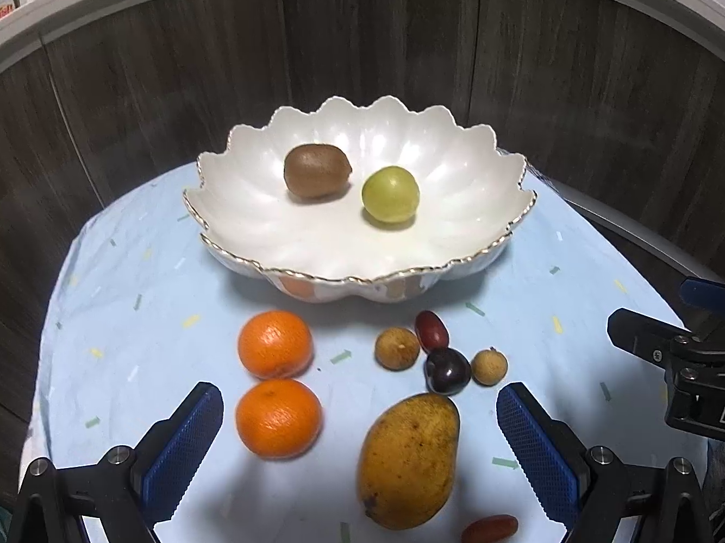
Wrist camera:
What's the length of the vector from the kiwi at (x=316, y=169) to the mango at (x=407, y=463) in inches? Number only.

9.4

Looking at the kiwi at (x=316, y=169), how wide is it in inches? Number only.

2.4

Which one is more distant from the lens: the kiwi at (x=316, y=169) or the mango at (x=407, y=463)?

kiwi

